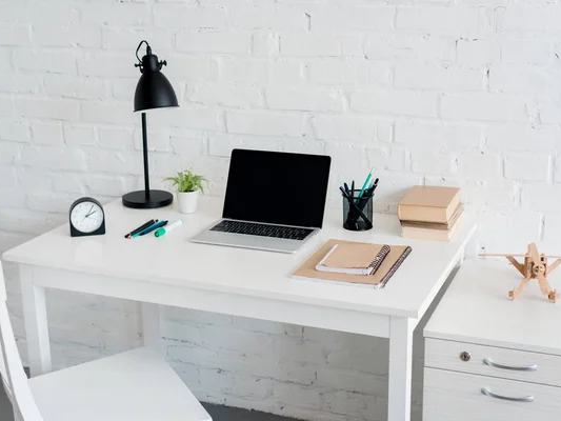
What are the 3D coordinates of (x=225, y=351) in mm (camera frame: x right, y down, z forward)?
(-181, 464, 2772)

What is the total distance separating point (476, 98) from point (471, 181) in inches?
9.0

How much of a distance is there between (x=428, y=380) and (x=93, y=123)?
4.60ft

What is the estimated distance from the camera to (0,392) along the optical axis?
2921 mm

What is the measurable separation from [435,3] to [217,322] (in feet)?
4.03

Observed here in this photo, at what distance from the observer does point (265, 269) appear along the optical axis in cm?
195

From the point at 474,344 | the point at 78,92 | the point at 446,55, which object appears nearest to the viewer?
the point at 474,344

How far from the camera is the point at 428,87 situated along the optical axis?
7.44 feet

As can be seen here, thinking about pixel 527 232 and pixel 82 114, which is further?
pixel 82 114

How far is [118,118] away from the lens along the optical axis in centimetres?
266

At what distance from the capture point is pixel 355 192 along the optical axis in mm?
2353

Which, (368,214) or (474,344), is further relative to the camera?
(368,214)

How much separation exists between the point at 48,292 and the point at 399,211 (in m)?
1.43

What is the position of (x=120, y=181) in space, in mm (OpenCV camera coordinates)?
(-518, -94, 2721)

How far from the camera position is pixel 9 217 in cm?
292

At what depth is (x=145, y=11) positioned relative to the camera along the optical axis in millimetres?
2521

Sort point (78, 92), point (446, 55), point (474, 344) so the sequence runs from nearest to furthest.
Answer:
point (474, 344) < point (446, 55) < point (78, 92)

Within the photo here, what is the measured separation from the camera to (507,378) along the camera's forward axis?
1.82m

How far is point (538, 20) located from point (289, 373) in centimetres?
131

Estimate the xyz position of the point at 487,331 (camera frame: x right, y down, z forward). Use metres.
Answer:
(0.45, 0.26, 1.84)

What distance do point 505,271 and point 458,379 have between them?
0.44 meters

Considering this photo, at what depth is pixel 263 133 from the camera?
248 centimetres

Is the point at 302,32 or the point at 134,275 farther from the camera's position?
the point at 302,32
